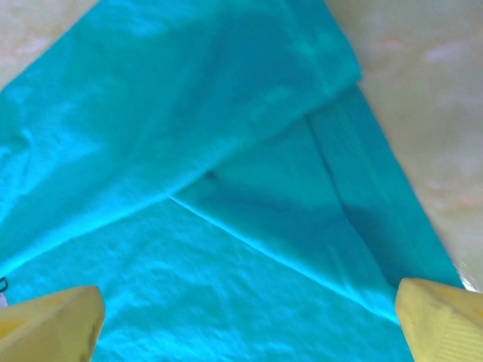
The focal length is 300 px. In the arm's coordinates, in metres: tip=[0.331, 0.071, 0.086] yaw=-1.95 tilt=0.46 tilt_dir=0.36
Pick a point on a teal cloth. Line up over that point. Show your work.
Teal cloth: at (200, 169)
Going straight down, the gripper lands at: (288, 236)
Error right in the image ≈ -0.052 m
Error up in the image ≈ 0.036 m
Image right, in the arm's axes = (cos(yaw), sin(yaw)) = (cos(-1.95), sin(-1.95)) = (-0.370, -0.929)
Image up, in the arm's axes = (-sin(yaw), cos(yaw)) = (0.929, -0.370)
Move = error right * image right + error up * image up = -0.052 * (-0.370, -0.929) + 0.036 * (0.929, -0.370) = (0.053, 0.035) m
Goal = tip + move = (0.331, 0.071) + (0.053, 0.035) = (0.384, 0.106) m
Distance to move = sqrt(0.053^2 + 0.035^2) = 0.064 m
Lined up to begin with (within 0.02 m)? 0.064 >= 0.02, so no
